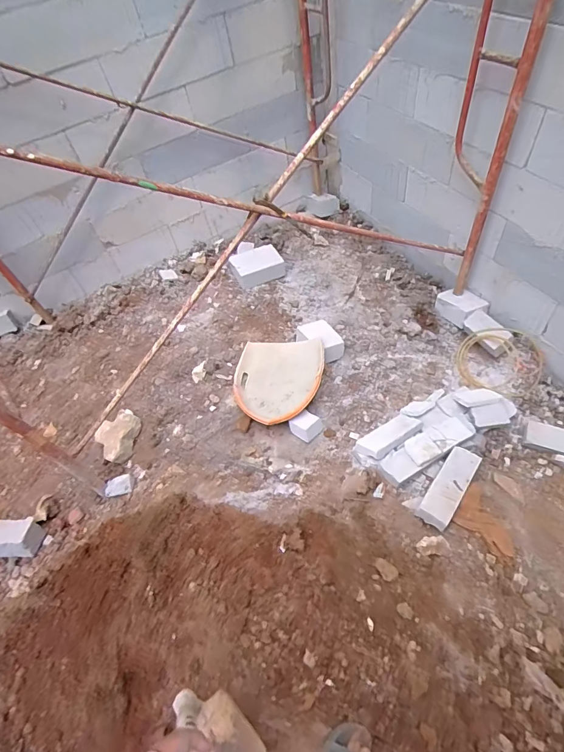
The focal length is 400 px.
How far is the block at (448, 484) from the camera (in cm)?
141.5
